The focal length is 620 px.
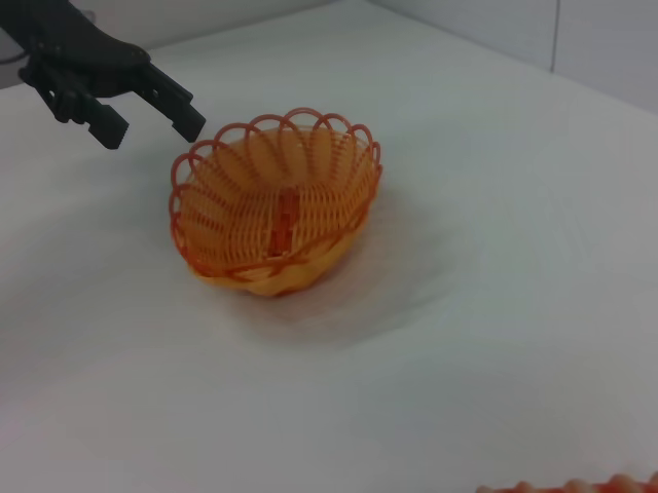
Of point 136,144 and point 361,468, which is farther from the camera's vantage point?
point 136,144

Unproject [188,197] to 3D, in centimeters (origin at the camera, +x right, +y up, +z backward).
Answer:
(-9.4, 3.2, -39.7)

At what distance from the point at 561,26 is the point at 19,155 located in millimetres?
491

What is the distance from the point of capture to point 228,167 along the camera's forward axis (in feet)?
1.39

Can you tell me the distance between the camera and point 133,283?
15.06 inches

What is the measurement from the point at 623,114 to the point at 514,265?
213 mm

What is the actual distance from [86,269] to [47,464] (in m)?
0.15

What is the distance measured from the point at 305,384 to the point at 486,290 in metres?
0.11

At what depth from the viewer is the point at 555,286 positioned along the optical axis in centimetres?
34.0

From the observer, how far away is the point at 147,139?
1.813 feet

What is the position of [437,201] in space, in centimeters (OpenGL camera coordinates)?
(6.9, 3.1, -41.9)

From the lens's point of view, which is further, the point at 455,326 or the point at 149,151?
the point at 149,151

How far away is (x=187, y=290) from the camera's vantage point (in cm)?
37.2

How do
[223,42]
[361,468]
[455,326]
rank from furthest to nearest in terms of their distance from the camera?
[223,42] → [455,326] → [361,468]

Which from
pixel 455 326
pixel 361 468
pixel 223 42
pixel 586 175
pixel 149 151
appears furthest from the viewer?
pixel 223 42

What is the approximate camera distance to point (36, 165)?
1.747 ft

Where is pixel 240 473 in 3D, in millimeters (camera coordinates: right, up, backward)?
(-41, -96, -267)

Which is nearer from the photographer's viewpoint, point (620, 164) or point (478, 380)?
point (478, 380)

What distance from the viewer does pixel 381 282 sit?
1.172ft

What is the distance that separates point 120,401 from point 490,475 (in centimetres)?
17.7

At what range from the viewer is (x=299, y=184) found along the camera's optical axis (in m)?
0.43

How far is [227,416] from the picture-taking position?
293 millimetres

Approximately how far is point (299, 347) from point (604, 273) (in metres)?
0.17
